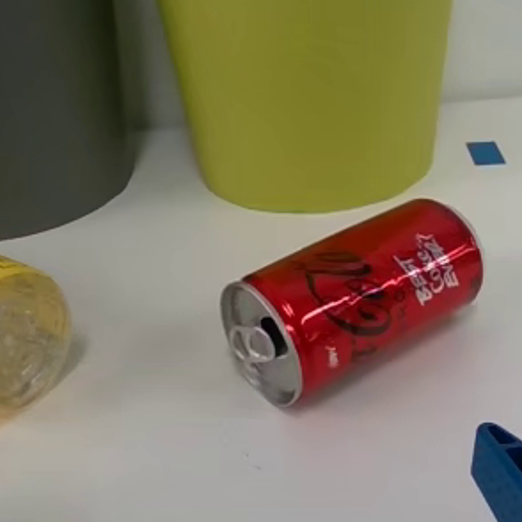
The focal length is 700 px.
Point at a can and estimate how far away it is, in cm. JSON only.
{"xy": [354, 295], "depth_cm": 26.5}
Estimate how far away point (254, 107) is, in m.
0.390
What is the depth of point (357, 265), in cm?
27.2
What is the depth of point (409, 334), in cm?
28.7
